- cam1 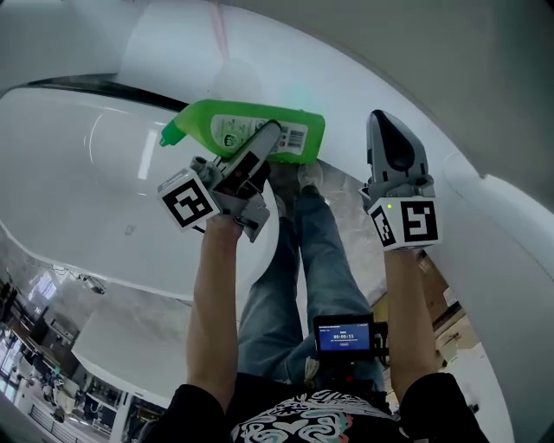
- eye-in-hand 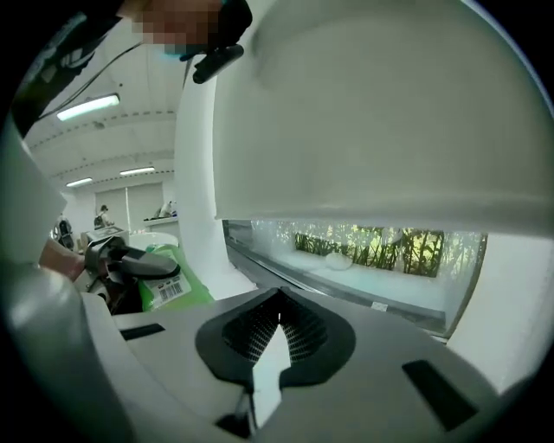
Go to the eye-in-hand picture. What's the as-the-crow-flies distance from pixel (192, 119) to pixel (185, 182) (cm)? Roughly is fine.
35 cm
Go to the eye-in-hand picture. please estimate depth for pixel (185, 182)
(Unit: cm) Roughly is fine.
55 cm
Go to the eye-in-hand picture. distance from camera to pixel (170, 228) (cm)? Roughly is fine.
130 cm
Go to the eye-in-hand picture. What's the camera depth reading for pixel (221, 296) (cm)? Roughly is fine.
58 cm
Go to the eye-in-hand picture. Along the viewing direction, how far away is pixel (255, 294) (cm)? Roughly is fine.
9 cm
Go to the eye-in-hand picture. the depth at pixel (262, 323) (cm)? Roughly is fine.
8 cm
